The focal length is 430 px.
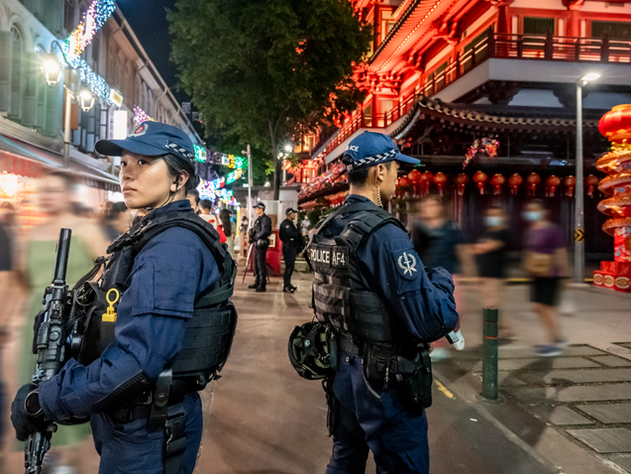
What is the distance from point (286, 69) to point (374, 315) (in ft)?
55.7

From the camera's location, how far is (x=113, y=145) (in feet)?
5.44

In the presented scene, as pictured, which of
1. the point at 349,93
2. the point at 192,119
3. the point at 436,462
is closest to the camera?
the point at 436,462

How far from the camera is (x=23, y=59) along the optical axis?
509 inches

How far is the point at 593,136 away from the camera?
14451 millimetres

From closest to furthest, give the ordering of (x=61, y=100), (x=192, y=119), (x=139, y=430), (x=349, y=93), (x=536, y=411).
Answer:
(x=139, y=430), (x=536, y=411), (x=61, y=100), (x=349, y=93), (x=192, y=119)

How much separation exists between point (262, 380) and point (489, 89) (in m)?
14.6

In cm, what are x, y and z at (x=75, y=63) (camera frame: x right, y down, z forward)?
(-746, -537, 1324)

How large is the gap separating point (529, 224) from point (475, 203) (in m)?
8.34

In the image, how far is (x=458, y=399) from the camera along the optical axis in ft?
13.7

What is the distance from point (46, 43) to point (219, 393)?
15548 mm

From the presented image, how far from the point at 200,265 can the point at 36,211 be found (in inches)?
89.9

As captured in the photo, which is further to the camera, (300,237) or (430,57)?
(430,57)

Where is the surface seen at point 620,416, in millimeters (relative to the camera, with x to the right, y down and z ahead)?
(2640, 1557, 3835)

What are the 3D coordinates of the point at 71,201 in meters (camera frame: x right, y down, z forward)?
(-1.73, -0.25, 3.03)

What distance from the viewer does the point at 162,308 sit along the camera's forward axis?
1328 millimetres

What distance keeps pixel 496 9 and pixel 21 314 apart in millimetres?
18710

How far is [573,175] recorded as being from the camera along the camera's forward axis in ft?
45.8

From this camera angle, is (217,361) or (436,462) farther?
(436,462)

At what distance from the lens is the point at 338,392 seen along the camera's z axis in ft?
6.79

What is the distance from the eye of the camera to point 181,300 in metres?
1.37

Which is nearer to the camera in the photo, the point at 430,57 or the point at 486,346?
the point at 486,346

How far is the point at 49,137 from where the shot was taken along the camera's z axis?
1524 cm
